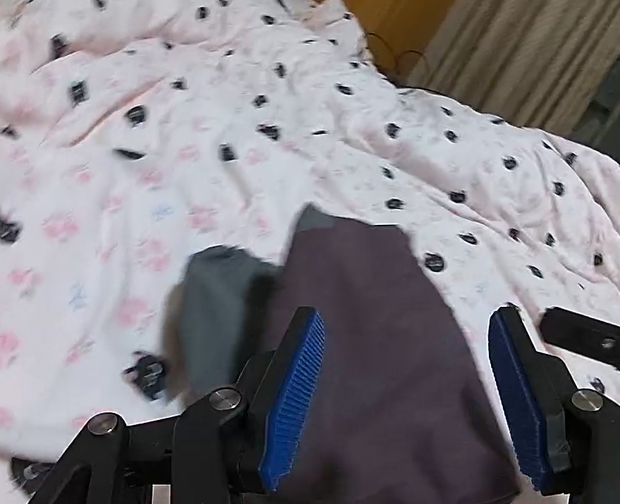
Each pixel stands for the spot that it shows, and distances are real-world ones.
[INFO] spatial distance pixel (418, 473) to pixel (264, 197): 0.31 metres
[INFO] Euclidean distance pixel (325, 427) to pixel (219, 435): 0.10 metres
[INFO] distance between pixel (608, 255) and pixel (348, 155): 0.56 metres
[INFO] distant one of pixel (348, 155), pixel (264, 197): pixel (348, 155)
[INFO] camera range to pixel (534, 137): 0.81 metres
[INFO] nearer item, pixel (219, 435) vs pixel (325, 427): pixel (219, 435)
